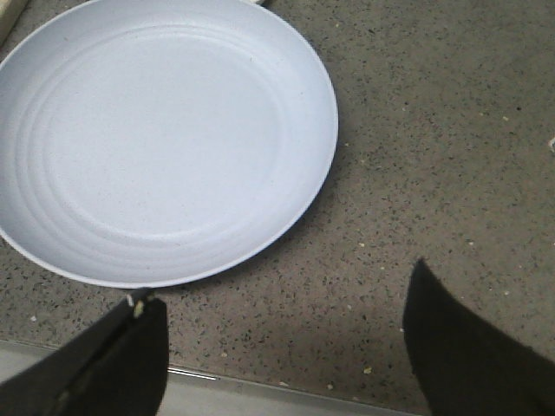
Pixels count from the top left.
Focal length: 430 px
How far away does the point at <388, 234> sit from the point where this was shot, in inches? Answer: Close to 10.6 inches.
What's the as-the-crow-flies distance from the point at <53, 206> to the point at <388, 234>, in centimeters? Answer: About 21.2 centimeters, straight-line.
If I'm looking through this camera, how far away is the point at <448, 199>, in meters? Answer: That's 0.281 meters.
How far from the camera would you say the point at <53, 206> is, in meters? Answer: Estimated at 0.273 meters.
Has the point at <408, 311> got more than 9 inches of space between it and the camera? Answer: no
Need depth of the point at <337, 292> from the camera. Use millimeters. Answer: Roughly 252 millimeters from the viewpoint.
